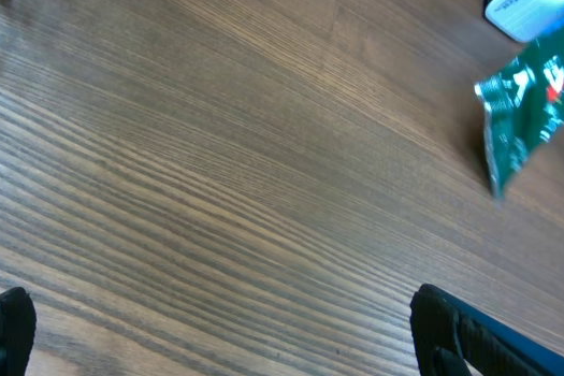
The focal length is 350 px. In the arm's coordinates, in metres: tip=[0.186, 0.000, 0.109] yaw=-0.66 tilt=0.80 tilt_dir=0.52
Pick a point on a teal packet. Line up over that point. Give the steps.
Teal packet: at (524, 95)
Where the gripper would land: (151, 290)
Error right in the image: about 0.345 m
Error up in the image: about 0.183 m
Image right, in the arm's axes = (cos(yaw), sin(yaw)) = (cos(-0.66), sin(-0.66)) = (0.790, -0.613)
Image up, in the arm's axes = (-sin(yaw), cos(yaw)) = (0.613, 0.790)
Move = error right * image right + error up * image up = 0.345 * (0.790, -0.613) + 0.183 * (0.613, 0.790) = (0.385, -0.067) m
New position = tip + move = (0.186, 0.000) + (0.385, -0.067) = (0.571, -0.067) m
Distance to move = sqrt(0.385^2 + (-0.067)^2) = 0.391 m
Already lined up (within 0.02 m)? 0.391 >= 0.02, so no
